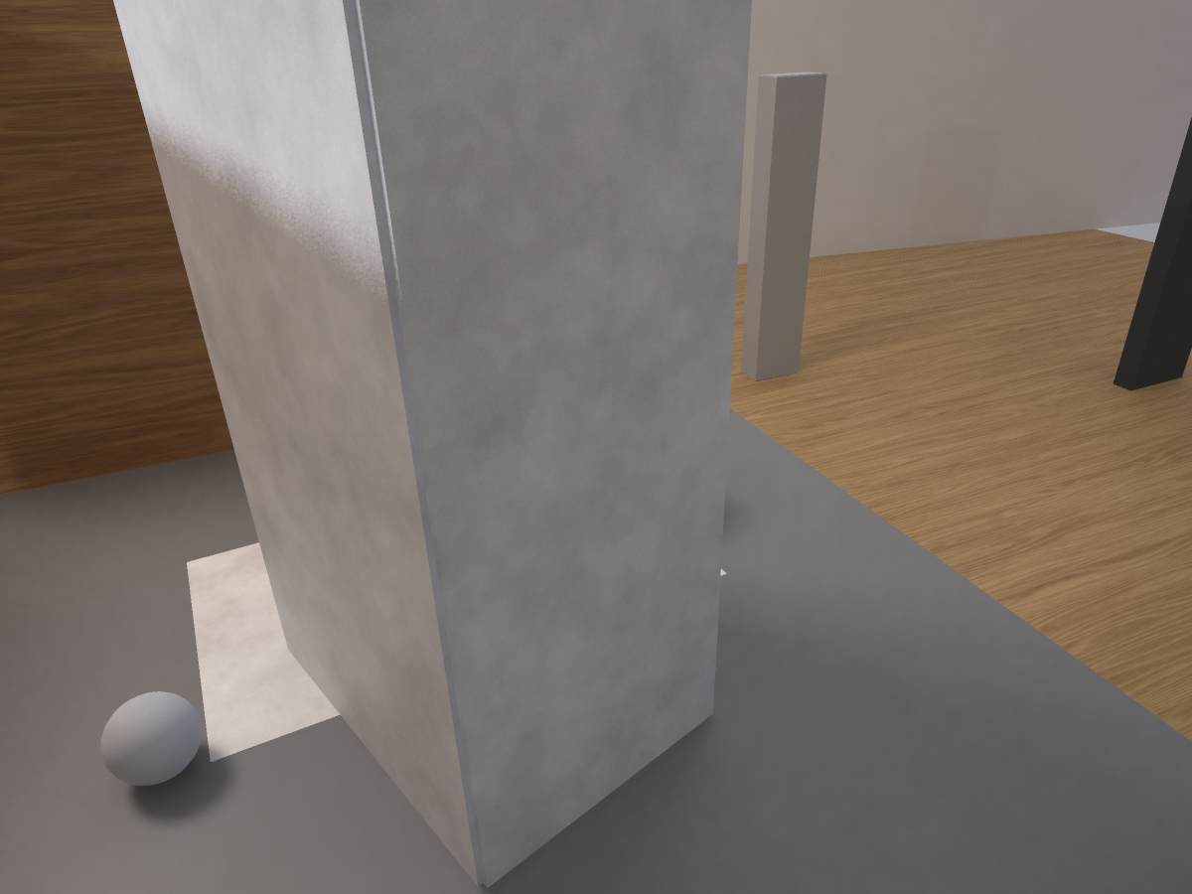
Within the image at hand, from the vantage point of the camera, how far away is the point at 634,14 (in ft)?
1.04

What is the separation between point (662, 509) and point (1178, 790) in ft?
1.22

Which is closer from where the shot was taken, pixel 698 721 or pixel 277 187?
pixel 277 187

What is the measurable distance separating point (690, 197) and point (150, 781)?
1.549 feet

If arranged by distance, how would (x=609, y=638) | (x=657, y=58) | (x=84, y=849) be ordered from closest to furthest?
1. (x=657, y=58)
2. (x=609, y=638)
3. (x=84, y=849)

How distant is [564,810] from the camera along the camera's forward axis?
47.7 centimetres

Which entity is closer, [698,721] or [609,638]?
[609,638]

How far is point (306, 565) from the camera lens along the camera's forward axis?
50.4 centimetres

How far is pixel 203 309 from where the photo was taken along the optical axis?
1.605ft

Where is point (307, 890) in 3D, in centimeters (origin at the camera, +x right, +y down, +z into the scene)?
(-16.2, 24.9, 45.4)

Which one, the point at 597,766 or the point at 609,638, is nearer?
the point at 609,638

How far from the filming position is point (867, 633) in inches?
24.74

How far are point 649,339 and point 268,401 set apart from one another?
0.22 meters

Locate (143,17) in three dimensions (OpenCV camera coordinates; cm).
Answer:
(-22.1, -21.0, 39.5)

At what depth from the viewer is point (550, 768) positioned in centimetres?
45.3

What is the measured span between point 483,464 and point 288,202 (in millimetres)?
135

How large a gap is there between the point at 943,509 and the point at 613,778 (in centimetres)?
188.6

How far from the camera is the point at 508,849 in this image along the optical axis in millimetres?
452

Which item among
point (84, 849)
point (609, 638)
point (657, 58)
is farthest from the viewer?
point (84, 849)

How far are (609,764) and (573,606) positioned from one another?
0.14m

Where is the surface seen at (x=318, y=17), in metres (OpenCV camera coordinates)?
(-0.091, -0.140, 0.264)

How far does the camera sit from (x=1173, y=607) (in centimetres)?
177.5

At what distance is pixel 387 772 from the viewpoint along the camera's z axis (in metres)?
0.52
